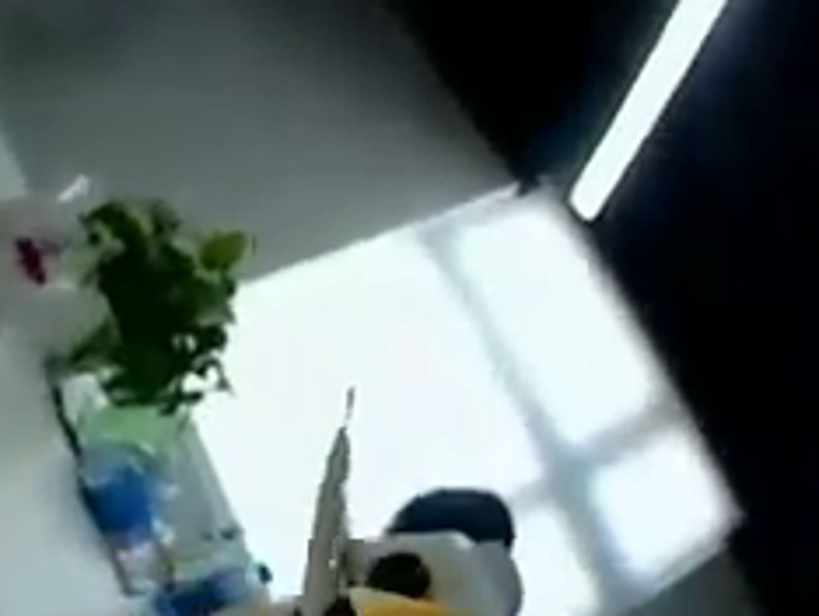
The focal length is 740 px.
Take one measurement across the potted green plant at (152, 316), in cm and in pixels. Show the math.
Actual size ≈ 35.4 cm
Edge pixels: (137, 406), (171, 209)
Apparent size = √((171 − 137)² + (406 − 209)²) = 200 px
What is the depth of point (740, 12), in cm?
222.5
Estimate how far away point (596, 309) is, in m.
2.883
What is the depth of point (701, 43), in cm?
185.2
